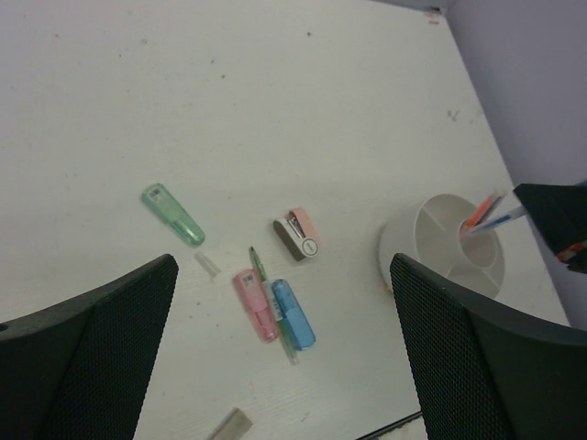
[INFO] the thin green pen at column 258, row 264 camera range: 42 cm
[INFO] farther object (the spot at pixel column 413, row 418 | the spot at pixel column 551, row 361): the spot at pixel column 413, row 418
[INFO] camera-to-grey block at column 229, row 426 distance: 35 cm
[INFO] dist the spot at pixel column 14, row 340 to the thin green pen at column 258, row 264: 36 cm
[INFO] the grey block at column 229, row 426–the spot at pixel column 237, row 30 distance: 53 cm
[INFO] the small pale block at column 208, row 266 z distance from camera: 41 cm
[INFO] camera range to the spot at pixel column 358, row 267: 48 cm
